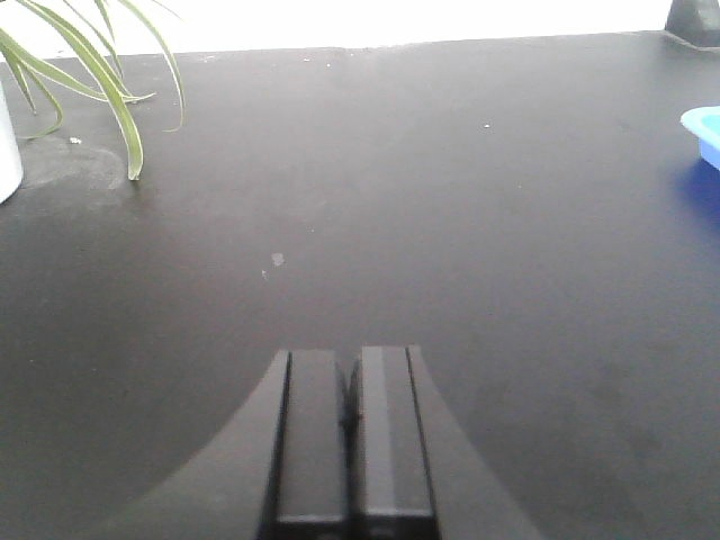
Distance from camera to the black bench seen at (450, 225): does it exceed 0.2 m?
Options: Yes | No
Yes
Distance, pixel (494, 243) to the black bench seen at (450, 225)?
0.036 m.
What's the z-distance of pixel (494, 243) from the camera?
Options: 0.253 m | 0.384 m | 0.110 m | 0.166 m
0.384 m
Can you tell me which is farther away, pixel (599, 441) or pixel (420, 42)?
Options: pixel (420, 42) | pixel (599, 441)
pixel (420, 42)
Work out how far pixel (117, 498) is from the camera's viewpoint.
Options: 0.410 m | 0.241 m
0.241 m
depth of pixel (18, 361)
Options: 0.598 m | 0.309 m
0.309 m
